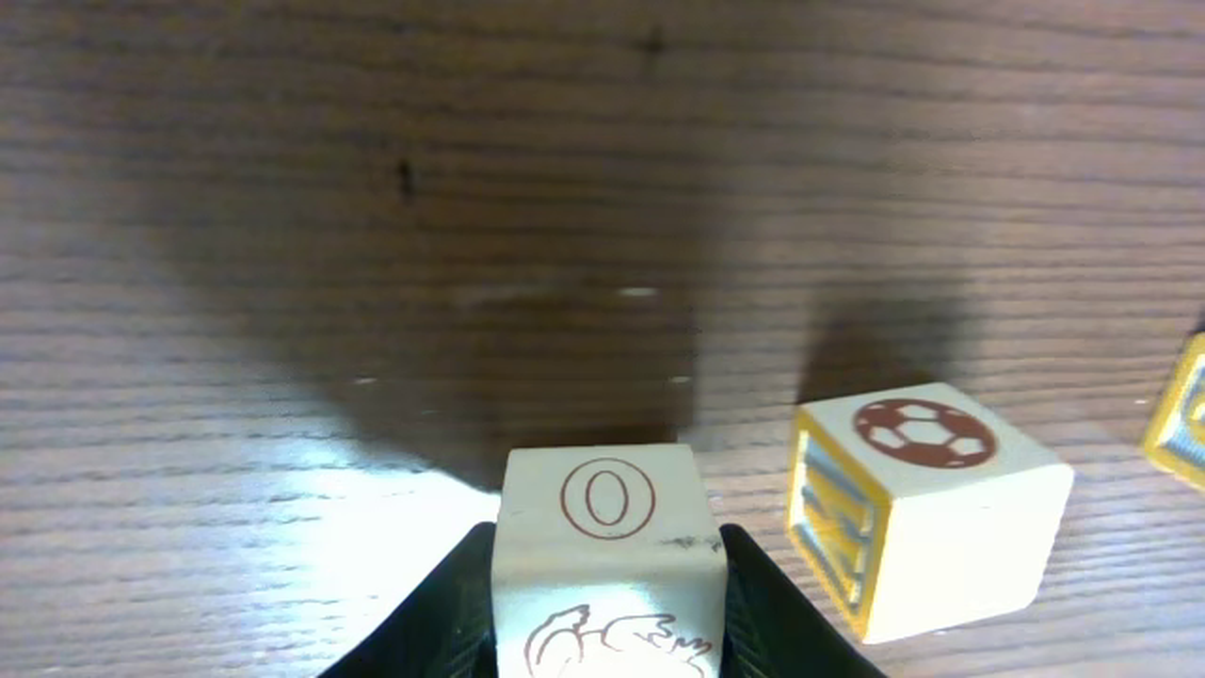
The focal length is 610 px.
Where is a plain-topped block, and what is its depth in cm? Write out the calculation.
Location: (609, 575)
Edge pixels: (494, 561), (725, 561)
Size in pixels = 725 - 494 = 231 px
Actual size: about 3.0 cm
Depth = focal length * actual size / size in pixels = 610 * 3.0 / 231 = 7.9 cm
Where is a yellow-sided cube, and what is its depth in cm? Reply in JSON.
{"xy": [931, 490], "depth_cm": 8.7}
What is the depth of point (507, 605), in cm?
7.7
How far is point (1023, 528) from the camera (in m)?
0.093
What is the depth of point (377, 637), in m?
0.061
